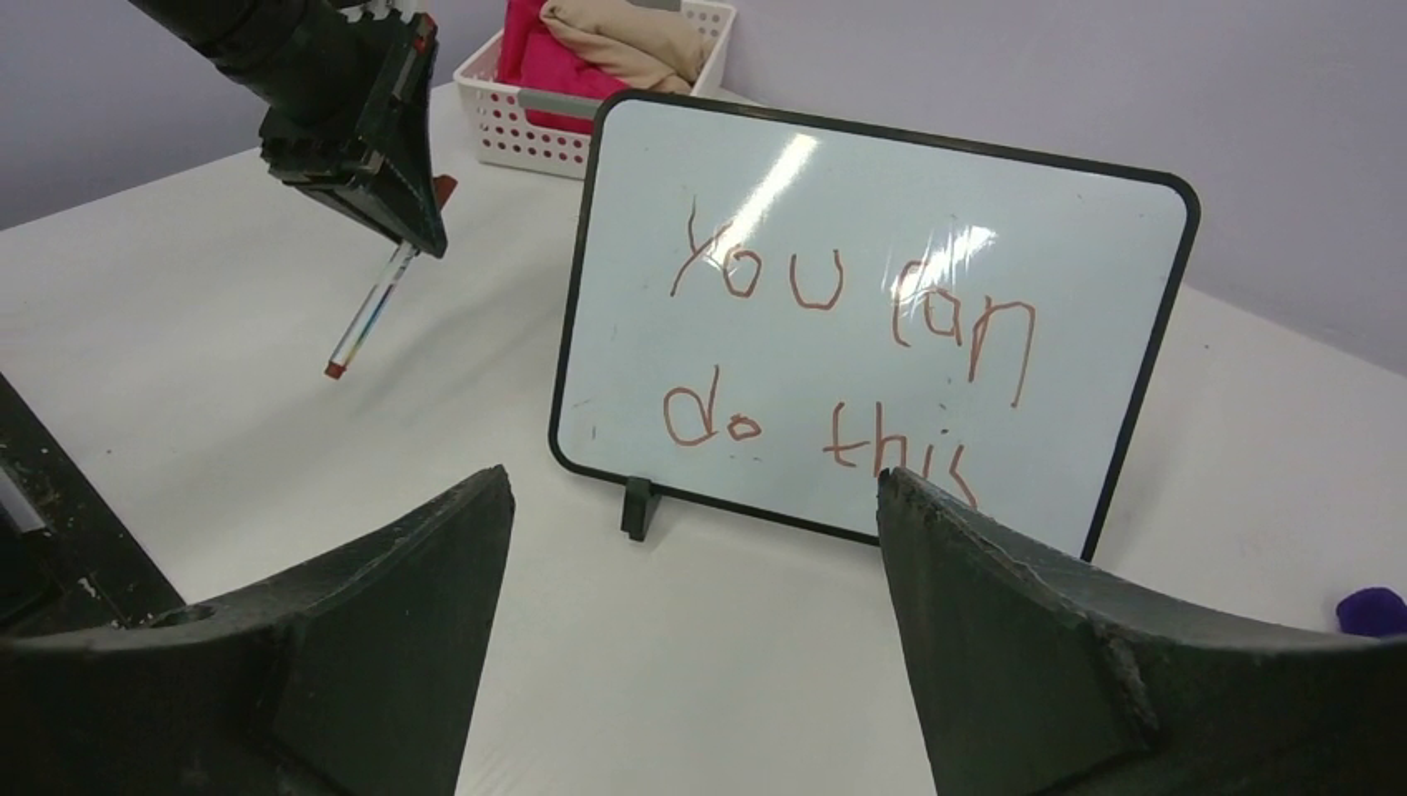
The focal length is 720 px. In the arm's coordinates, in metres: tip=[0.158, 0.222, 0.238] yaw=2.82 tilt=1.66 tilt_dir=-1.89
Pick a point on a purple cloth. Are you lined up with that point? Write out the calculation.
Purple cloth: at (1369, 612)
Going straight down, the gripper lands: below the picture
Error right in the picture ≈ 0.380 m
Error up in the picture ≈ 0.094 m
Picture right, in the arm's axes = (cos(yaw), sin(yaw)) = (cos(2.82), sin(2.82)) = (-0.949, 0.316)
Picture up, in the arm's axes = (-sin(yaw), cos(yaw)) = (-0.316, -0.949)
Move = error right × picture right + error up × picture up = 0.380 × (-0.949, 0.316) + 0.094 × (-0.316, -0.949) = (-0.390, 0.031) m
Goal = tip + move = (0.158, 0.222) + (-0.390, 0.031) = (-0.232, 0.253) m
Length of the move = √((-0.390)² + 0.031²) = 0.391 m
Lined up (within 0.02 m)? 0.391 ≥ 0.02, so no
